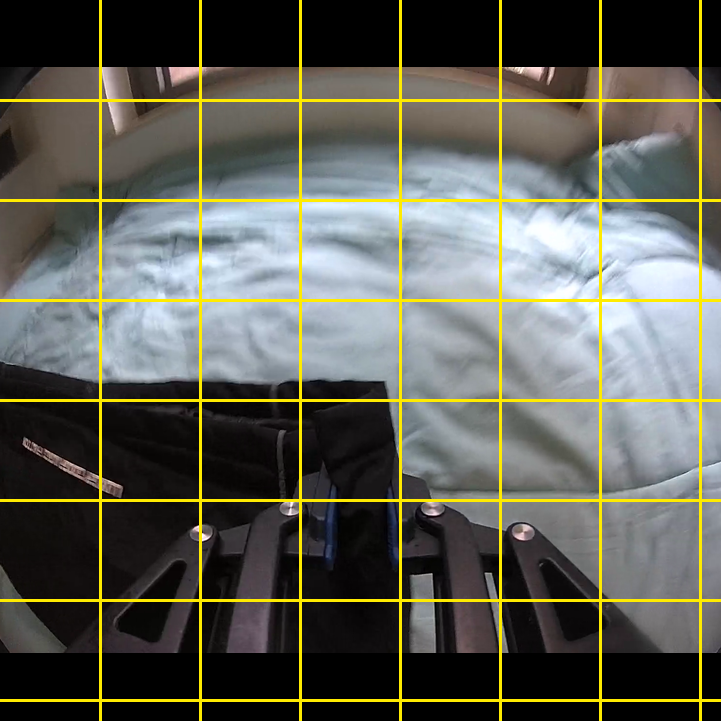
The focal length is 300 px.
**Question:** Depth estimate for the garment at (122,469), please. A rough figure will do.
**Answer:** 197 millimetres.

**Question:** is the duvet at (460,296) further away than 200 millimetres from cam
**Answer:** Yes.

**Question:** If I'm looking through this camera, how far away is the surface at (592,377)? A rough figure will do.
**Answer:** 285 millimetres.

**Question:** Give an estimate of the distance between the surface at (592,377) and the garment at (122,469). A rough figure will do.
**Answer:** 526 millimetres.

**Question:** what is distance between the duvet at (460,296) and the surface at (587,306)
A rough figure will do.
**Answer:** 220 millimetres.

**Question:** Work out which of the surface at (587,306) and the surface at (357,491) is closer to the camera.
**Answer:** The surface at (357,491).

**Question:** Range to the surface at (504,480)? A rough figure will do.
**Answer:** 234 millimetres.

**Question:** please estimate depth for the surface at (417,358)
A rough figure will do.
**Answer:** 305 millimetres.

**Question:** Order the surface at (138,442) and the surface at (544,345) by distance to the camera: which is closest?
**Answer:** The surface at (138,442).

